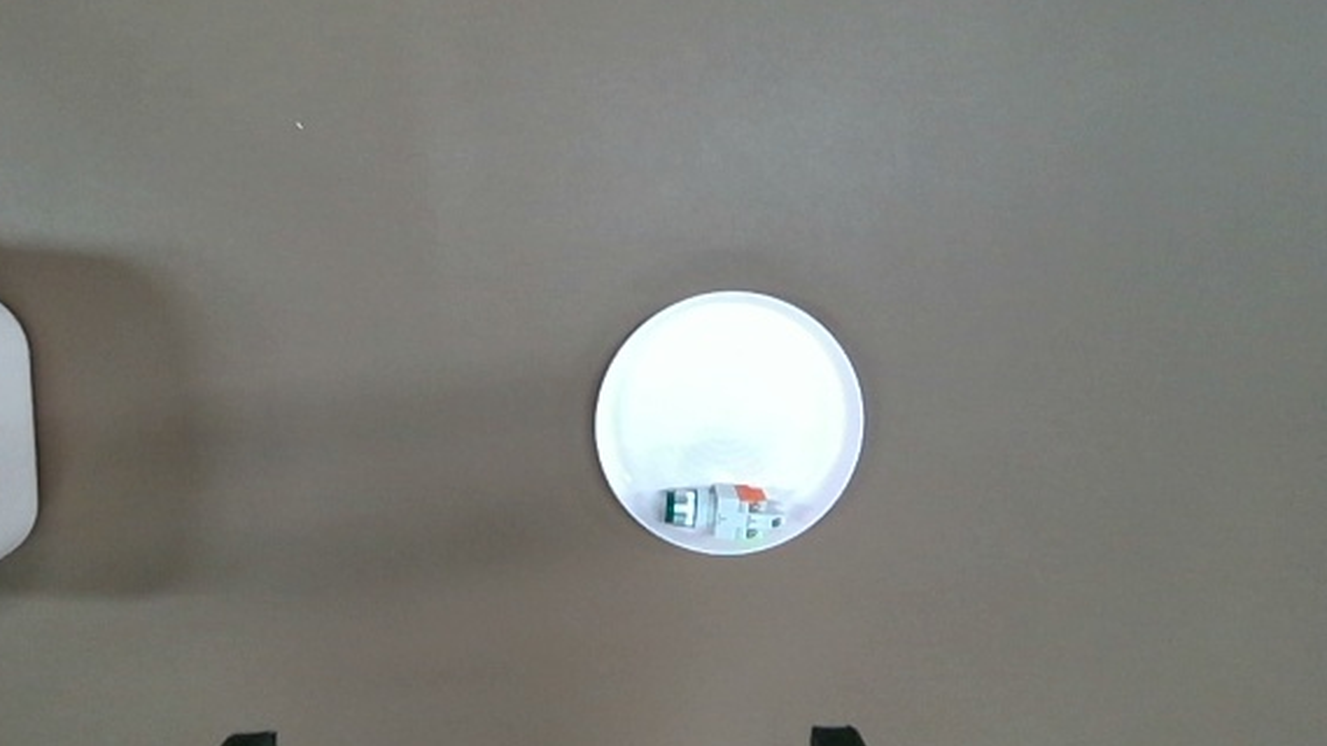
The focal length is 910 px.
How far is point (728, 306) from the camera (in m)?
0.619
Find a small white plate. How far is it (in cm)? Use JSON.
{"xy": [731, 390], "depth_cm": 63.3}
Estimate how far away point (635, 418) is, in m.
0.636
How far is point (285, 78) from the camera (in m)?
0.603
